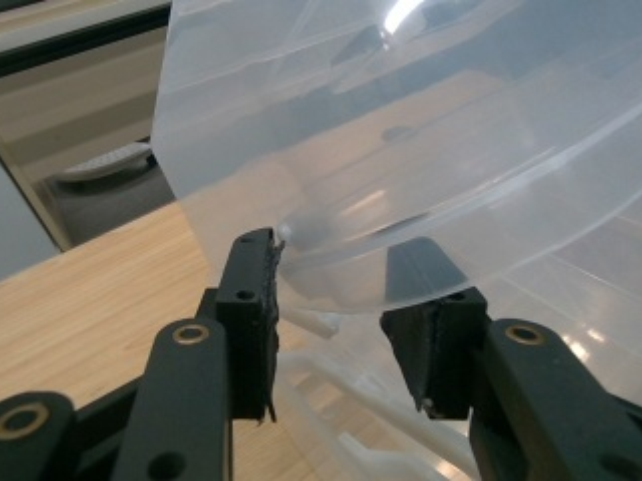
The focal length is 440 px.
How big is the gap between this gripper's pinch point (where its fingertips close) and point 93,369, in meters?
0.292

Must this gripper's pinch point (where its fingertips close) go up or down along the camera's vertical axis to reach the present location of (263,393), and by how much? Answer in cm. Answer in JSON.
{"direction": "down", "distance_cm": 2.2}

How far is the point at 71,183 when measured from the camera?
6.029 ft

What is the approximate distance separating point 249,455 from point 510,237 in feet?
0.770

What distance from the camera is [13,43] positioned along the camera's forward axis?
1.026 m

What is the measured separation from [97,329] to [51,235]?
1.141m

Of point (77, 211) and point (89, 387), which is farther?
point (77, 211)

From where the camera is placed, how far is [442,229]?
84 millimetres

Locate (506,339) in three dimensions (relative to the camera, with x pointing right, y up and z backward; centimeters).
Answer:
(3.0, -1.6, -7.2)

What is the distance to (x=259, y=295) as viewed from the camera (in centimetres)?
7.9

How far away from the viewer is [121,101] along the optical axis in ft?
4.159

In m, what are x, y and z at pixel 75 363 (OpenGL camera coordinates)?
(-0.195, -0.098, -0.329)

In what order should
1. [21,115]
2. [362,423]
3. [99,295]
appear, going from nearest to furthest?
[362,423], [99,295], [21,115]

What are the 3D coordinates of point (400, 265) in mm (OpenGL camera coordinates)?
(15, -5, -87)

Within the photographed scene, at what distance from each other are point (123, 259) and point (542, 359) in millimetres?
428

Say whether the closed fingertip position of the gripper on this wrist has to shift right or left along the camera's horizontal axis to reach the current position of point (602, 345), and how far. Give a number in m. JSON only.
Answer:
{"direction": "right", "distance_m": 0.183}

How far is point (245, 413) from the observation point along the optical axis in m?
0.080

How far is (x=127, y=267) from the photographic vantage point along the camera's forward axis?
41.6 cm

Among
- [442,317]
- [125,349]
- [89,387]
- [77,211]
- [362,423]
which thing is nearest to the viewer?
[442,317]

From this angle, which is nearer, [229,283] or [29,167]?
[229,283]

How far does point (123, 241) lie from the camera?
45.0cm

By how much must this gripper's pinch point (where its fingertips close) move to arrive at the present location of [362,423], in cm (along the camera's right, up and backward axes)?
(2.4, -10.6, -15.5)

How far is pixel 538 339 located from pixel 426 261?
0.023 m

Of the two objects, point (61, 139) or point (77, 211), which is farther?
point (77, 211)

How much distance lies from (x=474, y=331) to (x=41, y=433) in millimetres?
70

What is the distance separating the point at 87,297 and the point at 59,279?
0.172 feet

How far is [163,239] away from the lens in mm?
444
